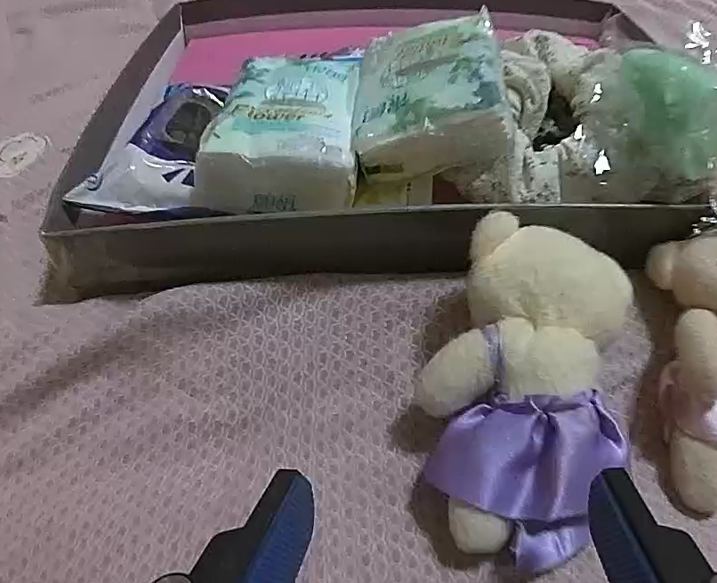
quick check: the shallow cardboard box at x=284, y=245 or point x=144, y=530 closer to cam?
point x=144, y=530
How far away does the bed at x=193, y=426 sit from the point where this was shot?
170 millimeters
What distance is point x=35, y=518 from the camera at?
145 millimeters
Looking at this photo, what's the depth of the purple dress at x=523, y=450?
138 millimeters
